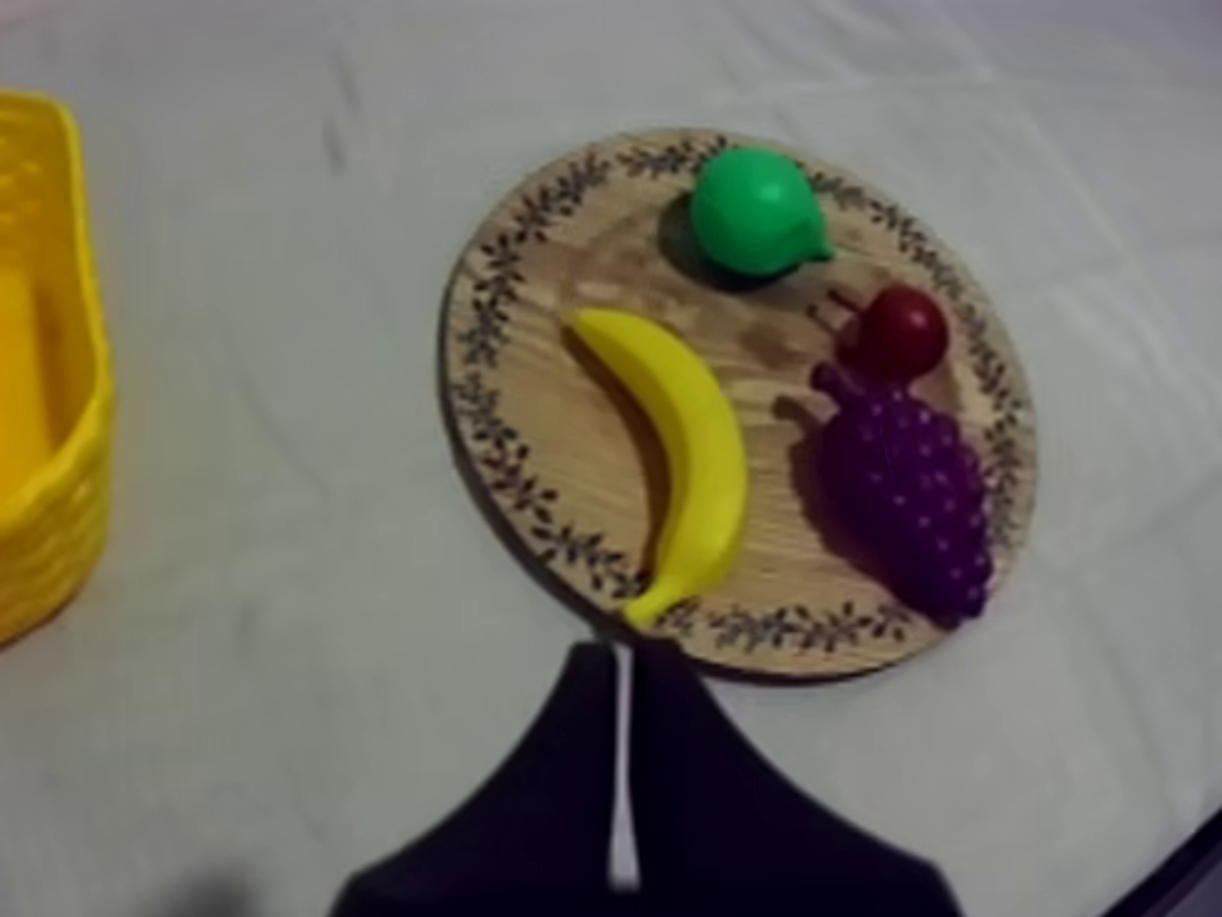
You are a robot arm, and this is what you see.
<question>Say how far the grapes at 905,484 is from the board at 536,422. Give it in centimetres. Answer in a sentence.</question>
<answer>Taking depth into account, the grapes at 905,484 and the board at 536,422 are 17.1 centimetres apart.</answer>
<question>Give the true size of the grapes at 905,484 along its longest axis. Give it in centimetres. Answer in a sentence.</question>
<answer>The real-world length of the grapes at 905,484 comes to approximately 10.6 centimetres.</answer>
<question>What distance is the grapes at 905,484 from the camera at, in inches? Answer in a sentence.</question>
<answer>From the lens, the grapes at 905,484 is about 16.5 inches away.</answer>
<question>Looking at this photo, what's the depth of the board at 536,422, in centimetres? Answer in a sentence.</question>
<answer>Along the camera's viewing axis, the board at 536,422 is 44.2 centimetres out.</answer>
